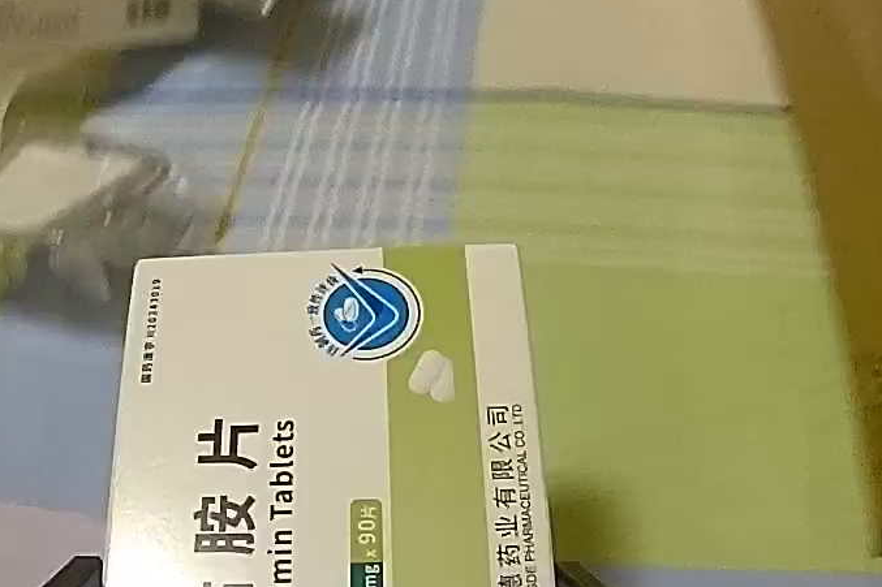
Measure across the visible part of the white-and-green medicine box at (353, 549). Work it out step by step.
Real span ≈ 6.2 cm
Opposite edges: (105, 557), (550, 543)
Span in the image = √((550 - 105)² + (557 - 543)²) = 445 px
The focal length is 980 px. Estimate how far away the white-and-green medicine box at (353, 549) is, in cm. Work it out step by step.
Depth = focal length × real span / span in the image = 980 × 6.2 / 445 = 13.7 cm
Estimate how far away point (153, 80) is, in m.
0.37
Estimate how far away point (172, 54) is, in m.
0.38
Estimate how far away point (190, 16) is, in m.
0.36
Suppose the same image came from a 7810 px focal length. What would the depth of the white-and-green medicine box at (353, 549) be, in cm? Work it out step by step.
Depth = focal length × real span / span in the image = 7810 × 6.2 / 445 = 108.8 cm
